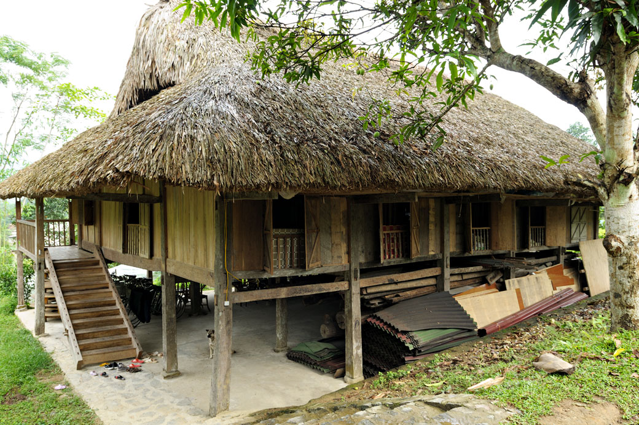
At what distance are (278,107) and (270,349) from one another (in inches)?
221

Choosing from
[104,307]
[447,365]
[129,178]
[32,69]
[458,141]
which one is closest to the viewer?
[129,178]

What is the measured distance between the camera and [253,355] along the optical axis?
9.22 meters

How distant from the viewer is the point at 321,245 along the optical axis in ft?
23.7

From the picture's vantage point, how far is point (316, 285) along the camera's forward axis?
730cm

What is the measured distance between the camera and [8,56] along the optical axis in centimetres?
1842

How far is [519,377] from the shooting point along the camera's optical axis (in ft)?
16.4

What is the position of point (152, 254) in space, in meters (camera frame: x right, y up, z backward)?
(-3.37, -0.85, -8.55)

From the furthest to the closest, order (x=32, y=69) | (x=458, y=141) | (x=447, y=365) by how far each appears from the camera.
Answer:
(x=32, y=69)
(x=458, y=141)
(x=447, y=365)

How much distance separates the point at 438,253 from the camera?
895 centimetres

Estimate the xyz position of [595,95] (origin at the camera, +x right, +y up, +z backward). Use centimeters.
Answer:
(380, 162, -587)

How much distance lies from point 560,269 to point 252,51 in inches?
369

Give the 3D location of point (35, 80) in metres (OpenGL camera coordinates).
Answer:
(-12.98, 6.02, -19.47)

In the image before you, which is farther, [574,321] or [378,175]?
[574,321]

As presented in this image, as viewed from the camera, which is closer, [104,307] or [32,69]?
[104,307]

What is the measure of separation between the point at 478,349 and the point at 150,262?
640 cm

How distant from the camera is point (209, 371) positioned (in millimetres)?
8273

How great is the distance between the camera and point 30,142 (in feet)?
70.8

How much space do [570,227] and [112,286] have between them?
39.7ft

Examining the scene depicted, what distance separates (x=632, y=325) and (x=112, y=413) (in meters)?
7.55

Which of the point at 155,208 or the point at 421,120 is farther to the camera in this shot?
the point at 155,208

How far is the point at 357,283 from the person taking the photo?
7680 mm

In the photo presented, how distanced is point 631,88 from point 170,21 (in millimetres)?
7924
